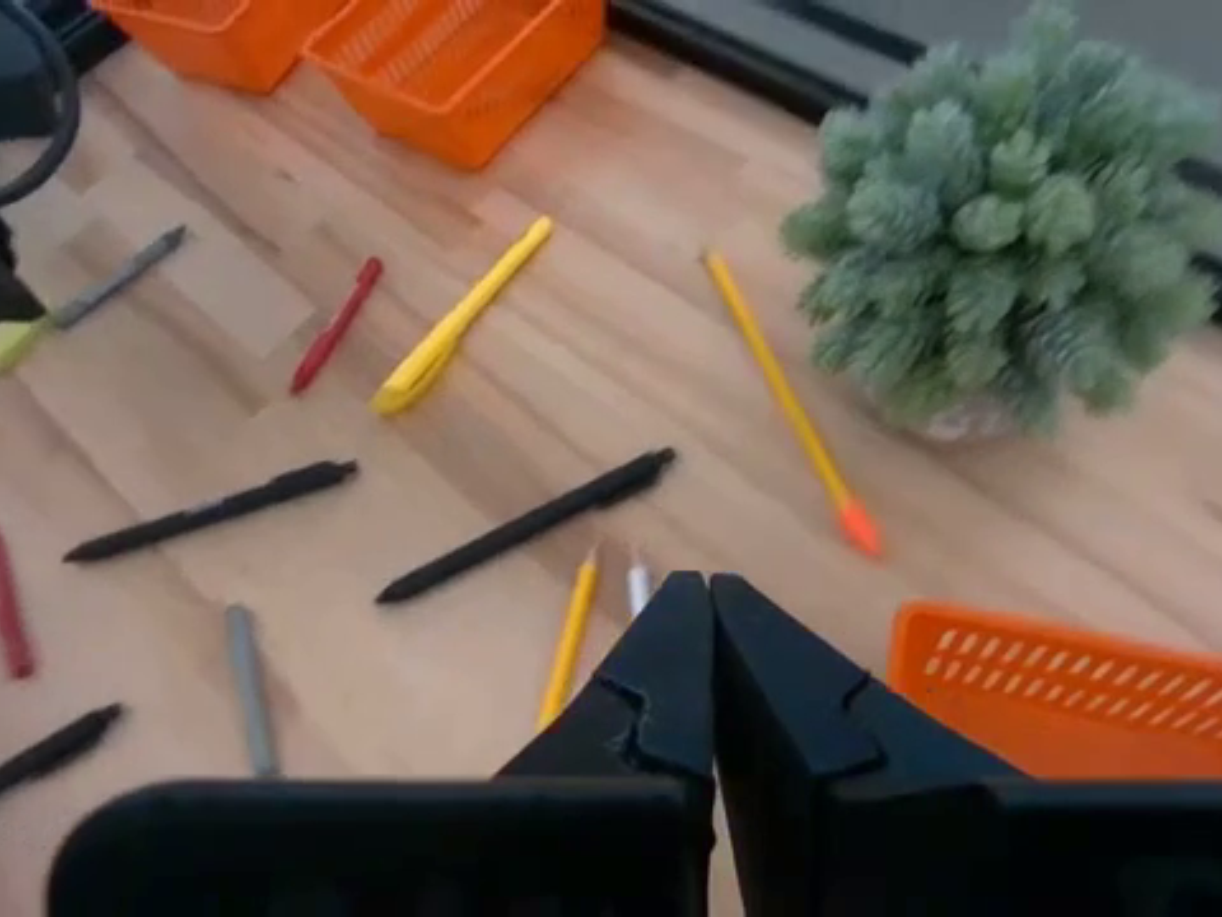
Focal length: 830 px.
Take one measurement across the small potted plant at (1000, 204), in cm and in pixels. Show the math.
Actual span ≈ 13.6 cm
Edges: (1000, 54), (1000, 431)
Apparent span = 431 - 54 = 377 px
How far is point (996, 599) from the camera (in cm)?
32.6
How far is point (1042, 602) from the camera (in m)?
0.323
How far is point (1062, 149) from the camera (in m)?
0.257
